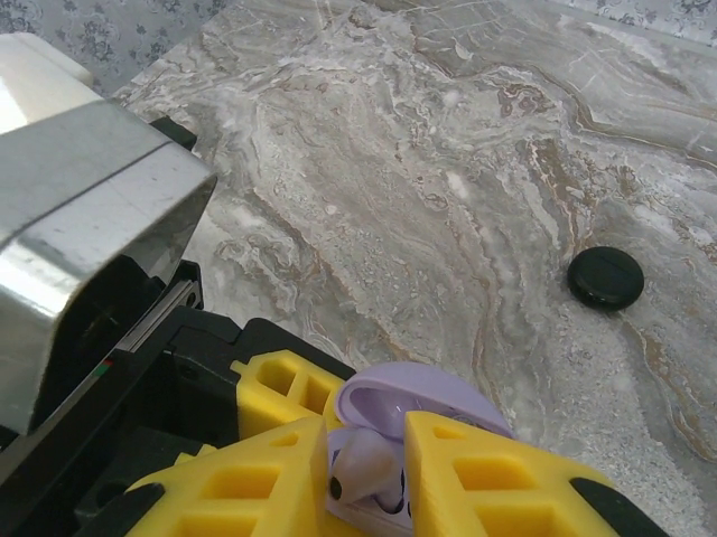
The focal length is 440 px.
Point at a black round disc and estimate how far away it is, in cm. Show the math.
Position in the image: (606, 279)
Opposite edges: (606, 247), (606, 309)
Size in pixels = 309 - 247 = 62 px
True size ≈ 4.6 cm
Depth = focal length · true size / size in pixels = 440 · 4.6 / 62 = 32.6 cm
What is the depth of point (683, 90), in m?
0.395
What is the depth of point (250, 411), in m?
0.115
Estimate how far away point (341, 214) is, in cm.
39.5
